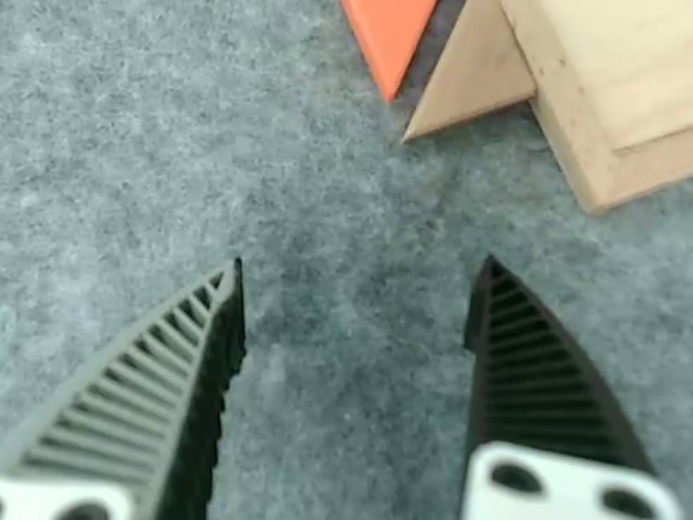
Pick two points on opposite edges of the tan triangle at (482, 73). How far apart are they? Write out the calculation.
Real size ≈ 2.2 cm
Opposite edges: (441, 55), (532, 97)
Apparent size = √((532 − 441)² + (97 − 55)²) = 100 px
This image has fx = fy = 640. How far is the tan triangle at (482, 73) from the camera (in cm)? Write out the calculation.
Distance from the camera = focal length × real size ÷ apparent size = 640 × 2.2 ÷ 100 = 14.1 cm
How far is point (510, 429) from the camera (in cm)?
8.6
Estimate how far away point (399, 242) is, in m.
0.138
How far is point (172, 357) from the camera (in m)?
0.096
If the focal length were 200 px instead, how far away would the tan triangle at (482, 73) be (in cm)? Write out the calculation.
Distance from the camera = focal length × real size ÷ apparent size = 200 × 2.2 ÷ 100 = 4.4 cm
